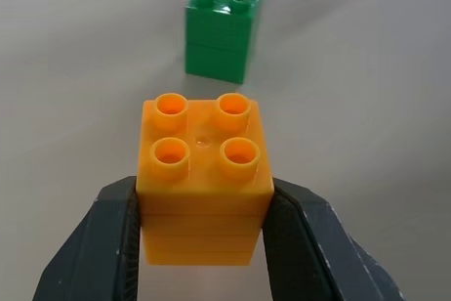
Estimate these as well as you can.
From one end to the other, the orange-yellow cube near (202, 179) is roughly 4.6 cm.
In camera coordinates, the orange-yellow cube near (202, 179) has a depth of 9.1 cm.
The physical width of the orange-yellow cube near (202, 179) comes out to 3.2 cm.
